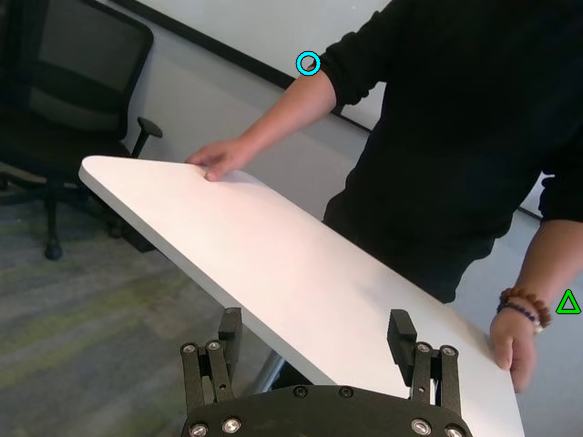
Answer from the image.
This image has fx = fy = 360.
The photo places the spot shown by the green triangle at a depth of 1.1 meters.
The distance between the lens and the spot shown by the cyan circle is 1.4 meters.
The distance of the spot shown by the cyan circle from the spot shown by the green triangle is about 1.2 meters.
